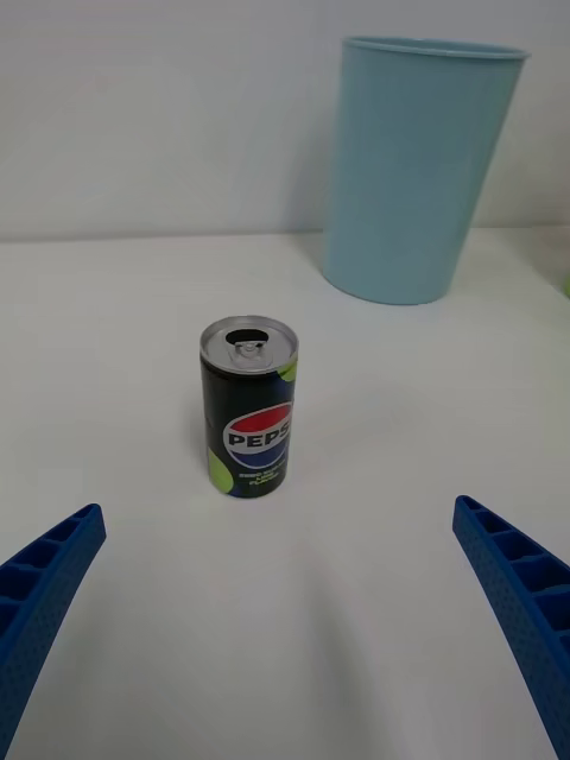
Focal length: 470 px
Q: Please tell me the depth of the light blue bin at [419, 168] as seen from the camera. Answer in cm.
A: Approximately 40.3 centimeters.
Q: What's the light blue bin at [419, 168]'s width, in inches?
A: That'd be about 5.7 inches.
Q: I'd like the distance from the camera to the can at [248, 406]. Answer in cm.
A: Depth: 23.7 centimeters.
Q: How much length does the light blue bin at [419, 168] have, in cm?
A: I'd guess 26.4 centimeters.
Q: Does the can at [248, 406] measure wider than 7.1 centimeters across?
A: no
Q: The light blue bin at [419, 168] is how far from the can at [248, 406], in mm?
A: That's roughly 292 millimeters.
